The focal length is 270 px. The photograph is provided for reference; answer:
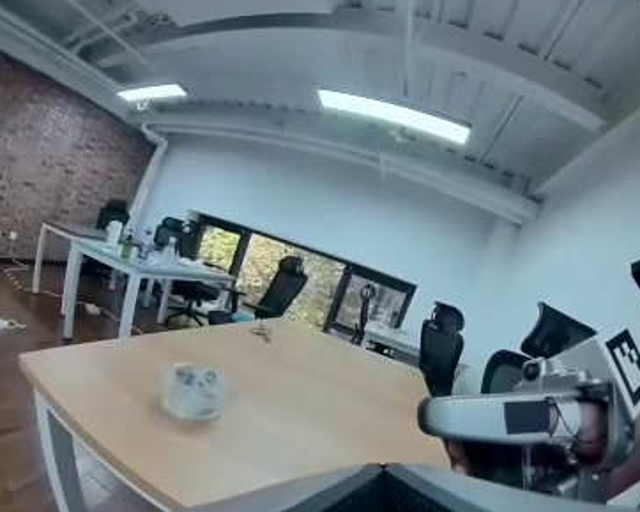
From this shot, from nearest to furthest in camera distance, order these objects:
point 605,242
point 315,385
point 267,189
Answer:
point 315,385
point 605,242
point 267,189

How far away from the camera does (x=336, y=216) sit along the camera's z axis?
10.826ft

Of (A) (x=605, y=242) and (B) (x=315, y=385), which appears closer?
(B) (x=315, y=385)

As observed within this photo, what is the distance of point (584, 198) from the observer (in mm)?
1338

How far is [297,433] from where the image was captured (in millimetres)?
400

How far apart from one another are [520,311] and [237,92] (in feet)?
12.885

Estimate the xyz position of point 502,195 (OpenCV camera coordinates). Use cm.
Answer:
(169.1, -66.7, 222.1)

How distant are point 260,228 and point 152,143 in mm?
2473

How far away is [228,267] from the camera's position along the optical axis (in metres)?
3.796

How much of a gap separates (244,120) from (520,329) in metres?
3.586

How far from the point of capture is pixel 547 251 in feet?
5.398

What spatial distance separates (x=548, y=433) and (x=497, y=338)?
237.6cm

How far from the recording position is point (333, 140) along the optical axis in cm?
289.9

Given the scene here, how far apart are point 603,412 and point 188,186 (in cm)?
456.8

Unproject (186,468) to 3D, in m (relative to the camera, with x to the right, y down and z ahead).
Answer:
(-0.175, 0.241, 0.247)

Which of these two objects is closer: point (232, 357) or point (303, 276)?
point (232, 357)

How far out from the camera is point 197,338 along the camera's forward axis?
2.339 ft

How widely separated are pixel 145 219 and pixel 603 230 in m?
5.296

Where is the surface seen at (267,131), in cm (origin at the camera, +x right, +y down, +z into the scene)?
(-61.2, -143.0, 309.4)

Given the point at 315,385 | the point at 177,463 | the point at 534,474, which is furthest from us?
the point at 315,385

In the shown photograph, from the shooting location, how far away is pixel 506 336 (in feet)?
5.835

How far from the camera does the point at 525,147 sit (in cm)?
208.6
